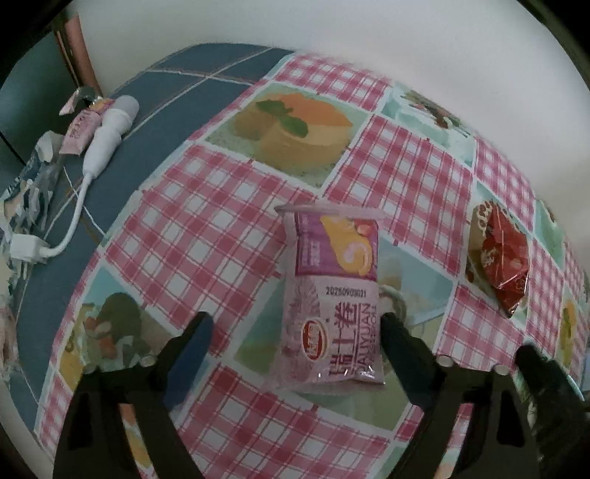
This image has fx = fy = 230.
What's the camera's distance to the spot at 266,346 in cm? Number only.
12.3
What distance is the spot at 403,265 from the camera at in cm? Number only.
14.4
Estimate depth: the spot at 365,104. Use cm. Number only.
19.4
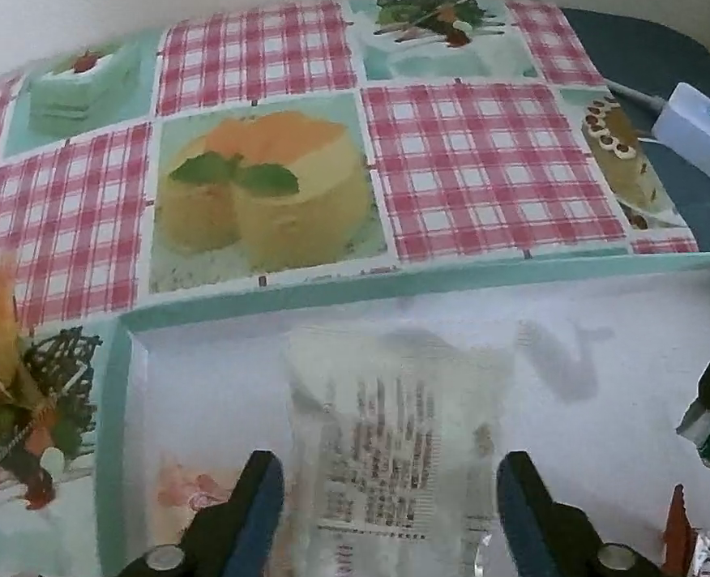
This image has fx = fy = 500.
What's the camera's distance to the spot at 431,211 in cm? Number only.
24.5
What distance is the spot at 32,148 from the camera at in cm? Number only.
27.3
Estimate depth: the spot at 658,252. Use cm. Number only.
23.4
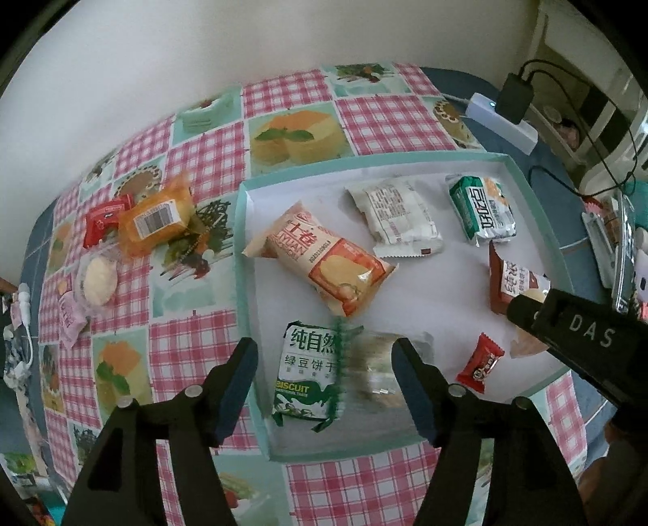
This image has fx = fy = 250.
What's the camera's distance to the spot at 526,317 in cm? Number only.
11.0
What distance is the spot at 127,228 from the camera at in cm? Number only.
20.2
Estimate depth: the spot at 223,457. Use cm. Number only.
16.3
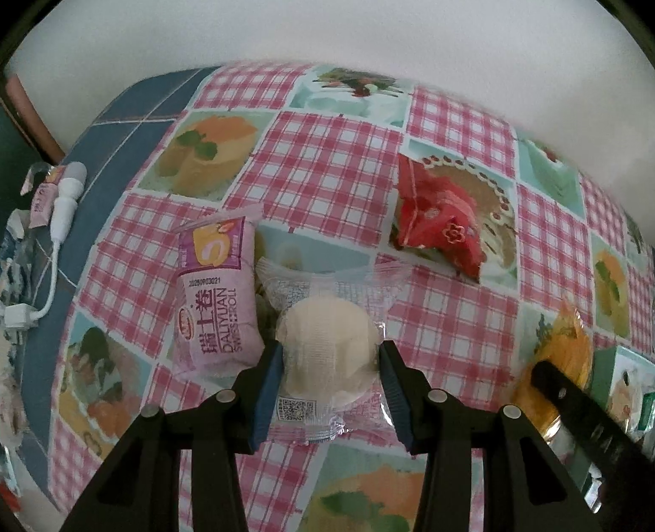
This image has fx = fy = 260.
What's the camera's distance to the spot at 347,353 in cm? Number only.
11.8
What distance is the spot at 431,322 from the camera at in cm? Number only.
16.3
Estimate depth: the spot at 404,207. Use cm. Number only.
15.0
